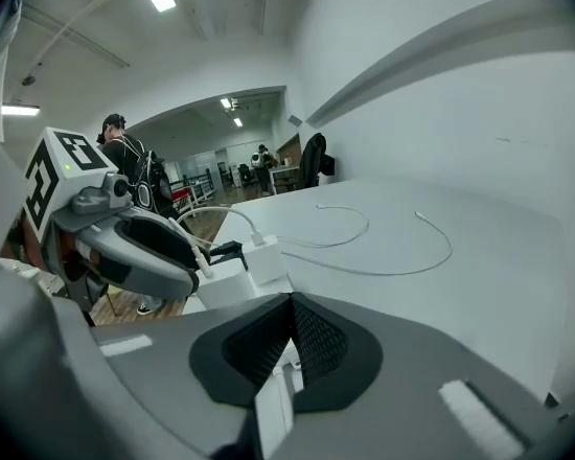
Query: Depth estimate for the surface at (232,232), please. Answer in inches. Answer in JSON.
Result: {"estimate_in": 19.3}
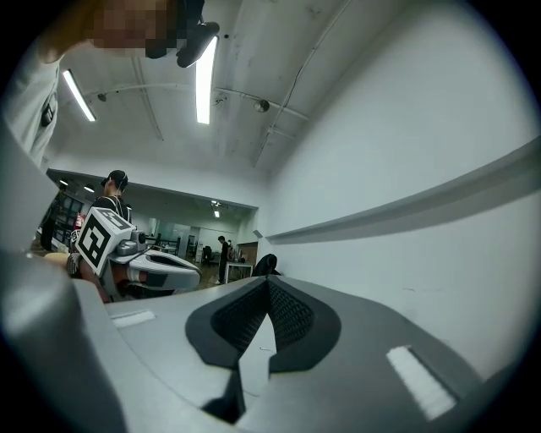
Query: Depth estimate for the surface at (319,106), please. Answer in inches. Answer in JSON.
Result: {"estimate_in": 56.1}
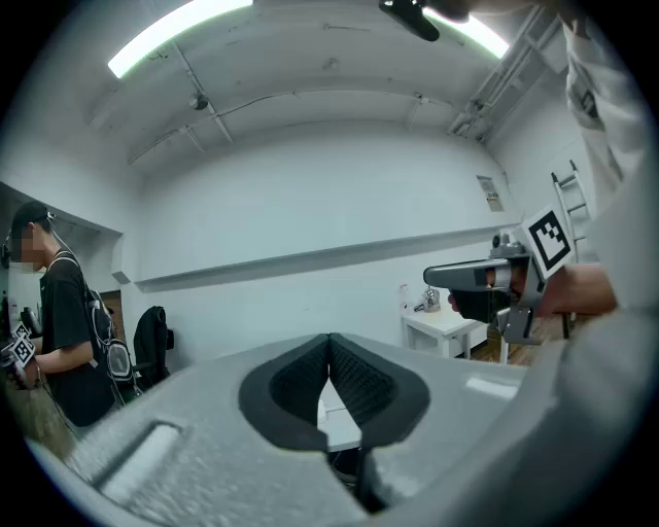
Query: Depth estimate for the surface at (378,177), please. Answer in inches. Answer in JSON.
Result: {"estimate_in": 56.5}
